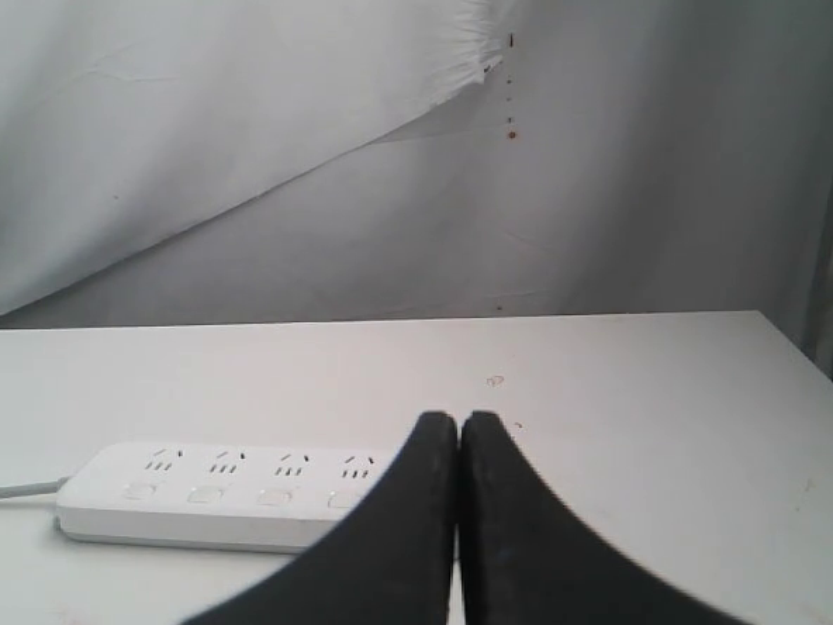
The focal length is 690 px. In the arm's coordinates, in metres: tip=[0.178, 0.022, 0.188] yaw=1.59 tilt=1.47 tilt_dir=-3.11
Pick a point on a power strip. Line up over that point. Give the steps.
Power strip: pixel (213, 493)
Spot straight below the gripper: below the picture
Error right in the picture ≈ -0.145 m
Error up in the picture ≈ 0.228 m
Picture right, in the arm's axes = (cos(yaw), sin(yaw)) = (cos(1.59), sin(1.59)) = (-0.019, 1.000)
Picture up, in the arm's axes = (-sin(yaw), cos(yaw)) = (-1.000, -0.019)
Move = error right × picture right + error up × picture up = -0.145 × (-0.019, 1.000) + 0.228 × (-1.000, -0.019) = (-0.225, -0.149) m
Target = tip + move = (0.178, 0.022) + (-0.225, -0.149) = (-0.047, -0.127) m
Distance to move = √((-0.225)² + (-0.149)²) = 0.270 m
Lined up before the move (within 0.02 m)? 0.270 ≥ 0.02, so no
